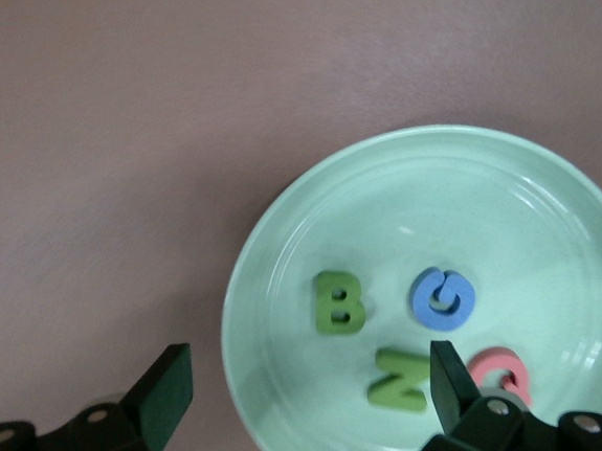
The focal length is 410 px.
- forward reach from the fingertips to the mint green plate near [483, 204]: 1.6 inches
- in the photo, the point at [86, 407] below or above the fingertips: Below
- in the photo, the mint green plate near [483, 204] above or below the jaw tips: Above
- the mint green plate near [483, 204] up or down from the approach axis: Up
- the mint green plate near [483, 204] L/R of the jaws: Right
